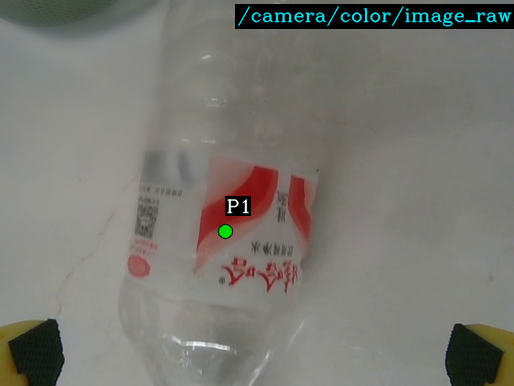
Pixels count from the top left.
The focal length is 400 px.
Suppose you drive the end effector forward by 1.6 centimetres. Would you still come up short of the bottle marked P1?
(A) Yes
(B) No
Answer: A
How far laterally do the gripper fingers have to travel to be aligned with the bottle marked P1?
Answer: 0.9 centimetres to the left
